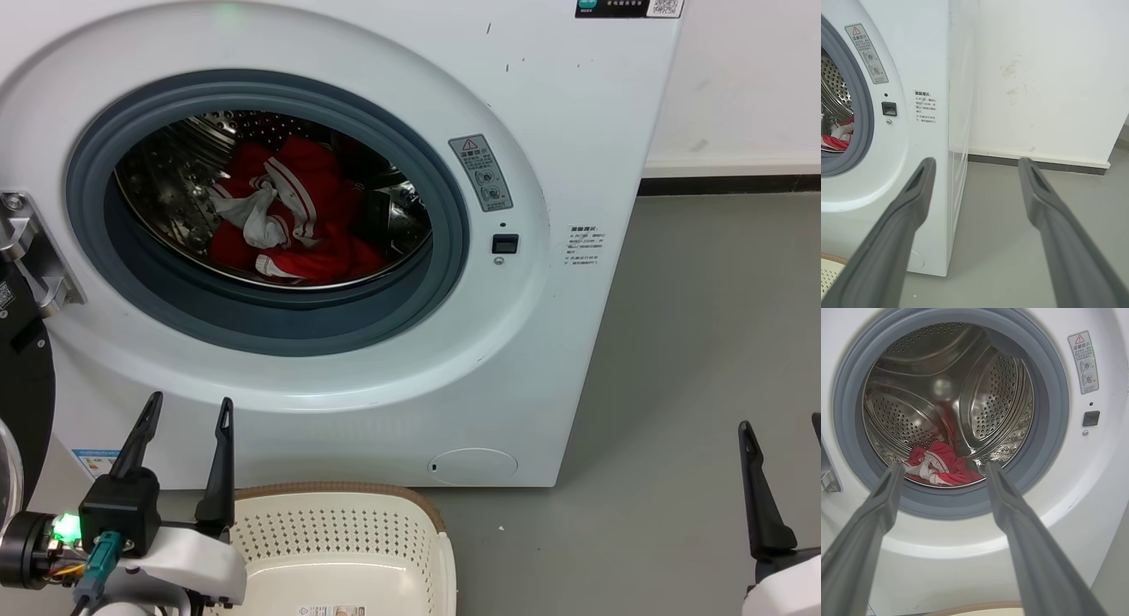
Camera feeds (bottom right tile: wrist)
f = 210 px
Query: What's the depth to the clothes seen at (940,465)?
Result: approx. 69.4 centimeters
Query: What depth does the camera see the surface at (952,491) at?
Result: approx. 45.1 centimeters
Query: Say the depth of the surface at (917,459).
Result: approx. 69.4 centimeters
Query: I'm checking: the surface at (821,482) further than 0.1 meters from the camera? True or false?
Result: true
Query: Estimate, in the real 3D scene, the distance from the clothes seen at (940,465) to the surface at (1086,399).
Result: approx. 47.2 centimeters
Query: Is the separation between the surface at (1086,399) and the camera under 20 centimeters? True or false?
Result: false
